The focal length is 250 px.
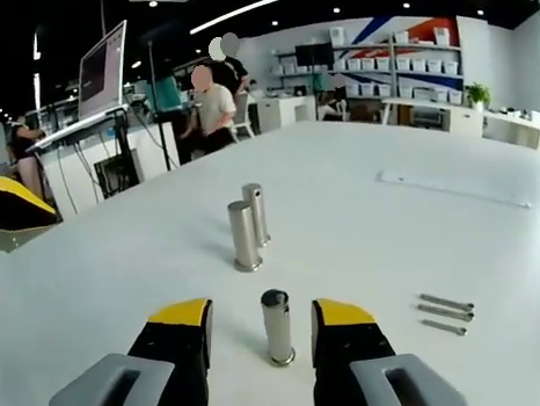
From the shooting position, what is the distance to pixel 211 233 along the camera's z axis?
11.33 inches

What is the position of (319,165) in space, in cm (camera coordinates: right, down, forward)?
(10.0, -7.5, 48.6)

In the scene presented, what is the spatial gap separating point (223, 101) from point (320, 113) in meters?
2.66

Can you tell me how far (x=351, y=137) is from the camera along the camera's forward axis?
703 millimetres

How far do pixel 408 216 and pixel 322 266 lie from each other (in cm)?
14.6

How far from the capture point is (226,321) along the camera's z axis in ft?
0.56

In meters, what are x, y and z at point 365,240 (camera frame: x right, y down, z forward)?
(0.102, 0.041, 0.248)

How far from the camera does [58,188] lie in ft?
4.38

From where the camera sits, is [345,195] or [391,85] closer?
[345,195]

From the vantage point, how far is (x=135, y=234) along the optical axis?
0.29 metres

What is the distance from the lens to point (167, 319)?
80 millimetres

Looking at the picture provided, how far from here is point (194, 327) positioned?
77 mm

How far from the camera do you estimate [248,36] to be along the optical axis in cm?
526.1

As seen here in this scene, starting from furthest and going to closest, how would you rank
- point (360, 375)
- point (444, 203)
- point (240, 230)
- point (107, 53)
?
point (107, 53)
point (444, 203)
point (240, 230)
point (360, 375)

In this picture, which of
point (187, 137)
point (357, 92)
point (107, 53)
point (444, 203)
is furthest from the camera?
point (357, 92)

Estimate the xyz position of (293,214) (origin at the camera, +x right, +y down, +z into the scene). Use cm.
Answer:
(3.1, 1.4, 31.7)

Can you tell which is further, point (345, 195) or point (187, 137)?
point (187, 137)

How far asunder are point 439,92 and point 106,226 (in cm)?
530.3

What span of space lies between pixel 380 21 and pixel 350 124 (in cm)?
521.4

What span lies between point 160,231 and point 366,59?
17.867 ft

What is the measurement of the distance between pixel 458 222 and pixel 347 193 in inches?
6.83

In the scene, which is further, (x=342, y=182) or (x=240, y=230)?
(x=342, y=182)

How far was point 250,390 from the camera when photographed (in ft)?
0.39
